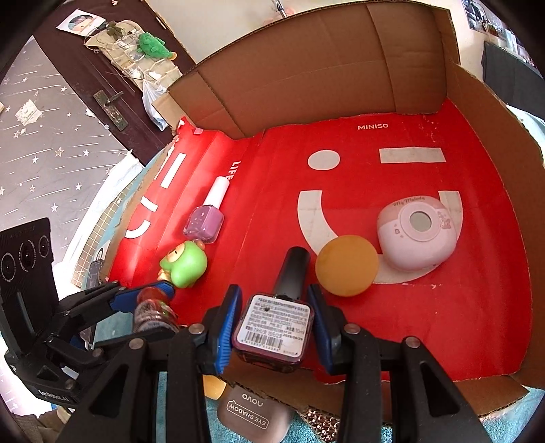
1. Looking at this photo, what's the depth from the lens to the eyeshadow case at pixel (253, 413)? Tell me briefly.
That's 3.5 inches.
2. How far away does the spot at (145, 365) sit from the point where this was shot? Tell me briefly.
I'd estimate 2.2 inches.
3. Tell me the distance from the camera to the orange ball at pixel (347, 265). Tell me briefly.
Roughly 4.3 inches.
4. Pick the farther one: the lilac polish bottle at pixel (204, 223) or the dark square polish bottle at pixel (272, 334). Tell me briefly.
That would be the lilac polish bottle.
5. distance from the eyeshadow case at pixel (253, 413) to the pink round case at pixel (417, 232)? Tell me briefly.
Somewhere around 5.5 inches.
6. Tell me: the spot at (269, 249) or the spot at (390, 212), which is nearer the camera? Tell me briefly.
The spot at (390, 212) is nearer.
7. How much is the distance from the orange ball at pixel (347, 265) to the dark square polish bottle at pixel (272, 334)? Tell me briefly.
2.2 inches or so.
